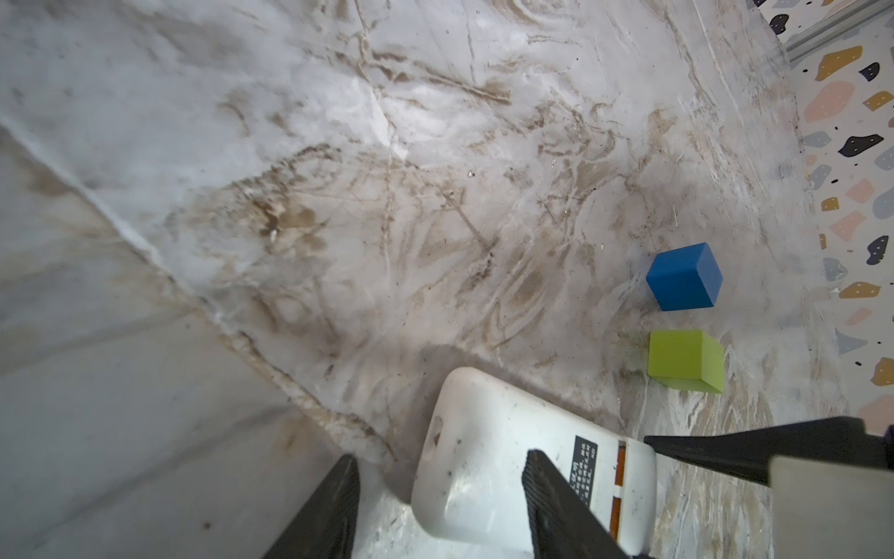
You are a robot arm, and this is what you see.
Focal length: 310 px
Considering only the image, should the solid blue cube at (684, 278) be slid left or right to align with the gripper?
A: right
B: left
B
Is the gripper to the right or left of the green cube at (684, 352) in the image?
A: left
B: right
A
